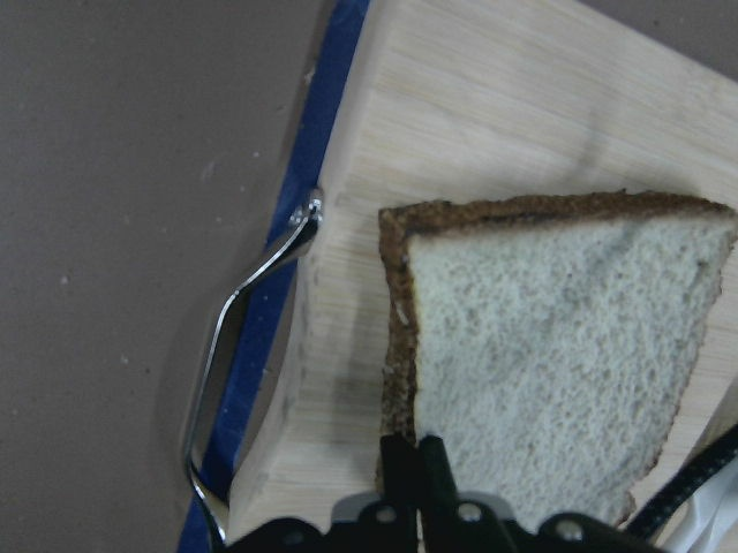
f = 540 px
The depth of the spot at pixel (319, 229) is 13 centimeters.
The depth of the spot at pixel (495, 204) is 14 centimeters.
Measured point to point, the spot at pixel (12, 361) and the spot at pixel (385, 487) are 10 centimeters apart.
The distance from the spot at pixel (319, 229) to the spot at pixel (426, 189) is 3 centimeters.
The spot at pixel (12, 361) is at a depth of 13 centimeters.
